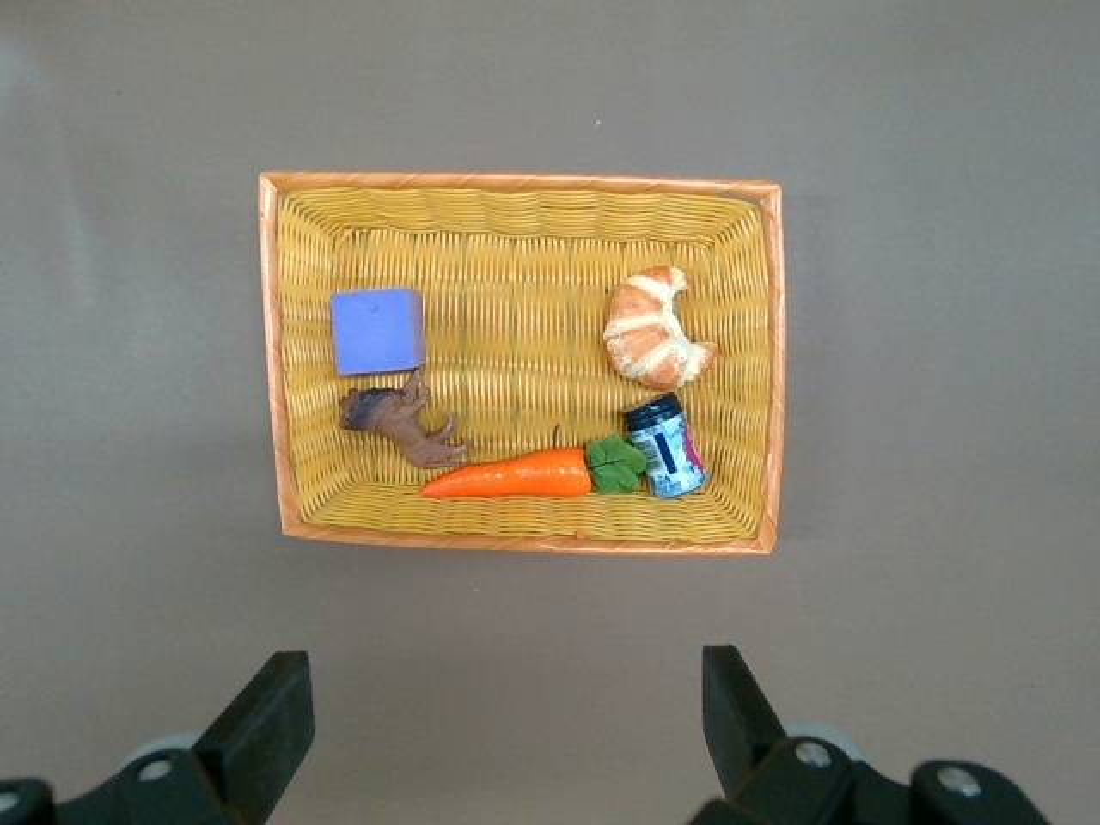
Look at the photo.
Query: A crop window is centered on the purple cube at 378,329. To re-center it on the croissant at 655,325, which way should it slide, right or left?
Result: right
Query: If a tape measure were stretched from the purple cube at 378,329 to the small can at 666,444, which way would it unroll in the image, right or left?
Result: right
Query: An instruction says 'move ___ from the small can at 666,444 to reach the brown toy animal at 401,421' in the camera's view. Which word would make it wrong, left or right?
Result: right
